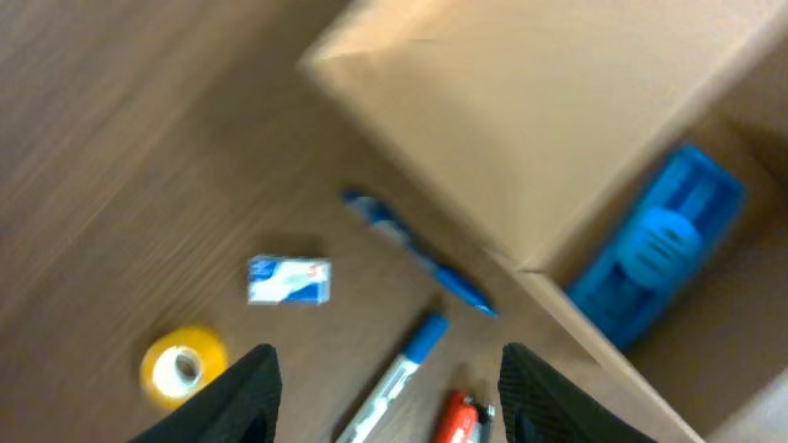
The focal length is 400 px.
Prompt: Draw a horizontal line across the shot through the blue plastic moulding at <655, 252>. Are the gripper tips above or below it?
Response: below

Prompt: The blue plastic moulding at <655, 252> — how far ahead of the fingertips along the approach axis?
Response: 16.2 cm

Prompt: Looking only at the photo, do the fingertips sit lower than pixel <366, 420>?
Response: no

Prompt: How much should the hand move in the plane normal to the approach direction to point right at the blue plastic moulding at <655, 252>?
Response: right: 17.8 cm, down: 6.4 cm

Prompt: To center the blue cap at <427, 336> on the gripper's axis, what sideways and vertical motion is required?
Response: right: 2.5 cm, down: 12.9 cm

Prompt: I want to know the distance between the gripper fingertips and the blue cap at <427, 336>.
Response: 20.2 cm

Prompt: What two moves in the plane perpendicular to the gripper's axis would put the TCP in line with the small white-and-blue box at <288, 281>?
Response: left: 7.4 cm, down: 8.9 cm

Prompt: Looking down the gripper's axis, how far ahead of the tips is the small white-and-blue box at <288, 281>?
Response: 16.4 cm

